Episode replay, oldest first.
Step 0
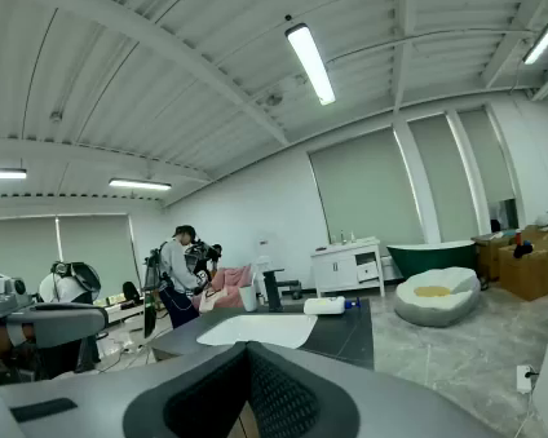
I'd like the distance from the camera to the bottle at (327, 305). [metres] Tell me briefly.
Estimated at 0.7 m.
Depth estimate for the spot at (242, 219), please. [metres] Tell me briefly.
Looks like 4.0 m.
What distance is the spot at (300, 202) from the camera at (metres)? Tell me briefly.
Roughly 3.6 m from the viewpoint.
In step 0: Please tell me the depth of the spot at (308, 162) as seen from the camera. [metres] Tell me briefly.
The depth is 3.6 m.
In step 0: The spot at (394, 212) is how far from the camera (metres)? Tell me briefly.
I'd estimate 3.0 m.
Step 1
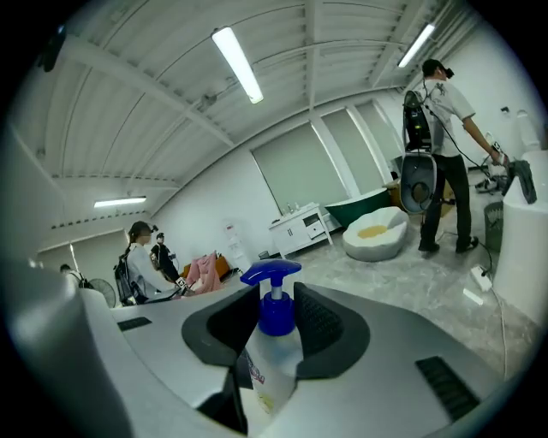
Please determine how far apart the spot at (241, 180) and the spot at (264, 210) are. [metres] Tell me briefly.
About 0.9 m.
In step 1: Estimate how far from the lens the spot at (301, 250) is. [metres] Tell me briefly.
About 2.6 m.
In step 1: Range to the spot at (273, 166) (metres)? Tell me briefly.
It's 2.8 m away.
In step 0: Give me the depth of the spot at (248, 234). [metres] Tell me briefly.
Somewhere near 4.0 m.
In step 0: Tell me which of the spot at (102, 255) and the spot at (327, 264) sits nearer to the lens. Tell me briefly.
The spot at (327, 264), I think.
